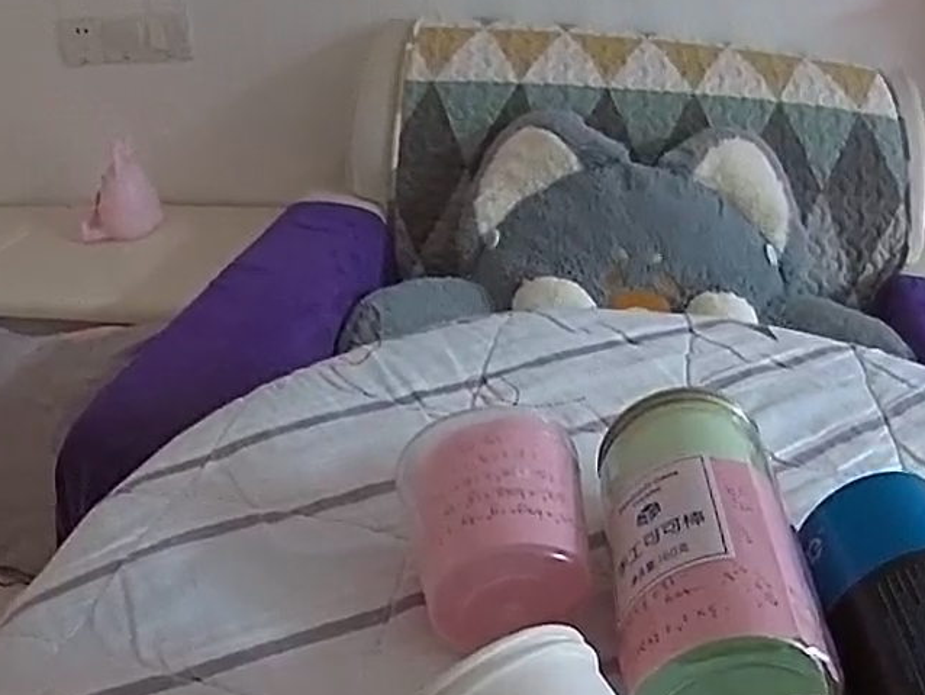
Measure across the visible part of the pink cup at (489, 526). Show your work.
True size ≈ 5.7 cm
Edge pixels: (413, 545), (582, 504)
Size in pixels = √((582 − 413)² + (545 − 504)²) = 174 px
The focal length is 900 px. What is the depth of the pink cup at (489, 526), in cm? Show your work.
Depth = focal length × true size ÷ size in pixels = 900 × 5.7 ÷ 174 = 29.5 cm
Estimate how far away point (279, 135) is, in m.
1.32
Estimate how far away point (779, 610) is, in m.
0.23
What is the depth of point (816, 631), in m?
0.23
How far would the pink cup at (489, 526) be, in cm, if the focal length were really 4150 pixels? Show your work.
Depth = focal length × true size ÷ size in pixels = 4150 × 5.7 ÷ 174 = 135.9 cm
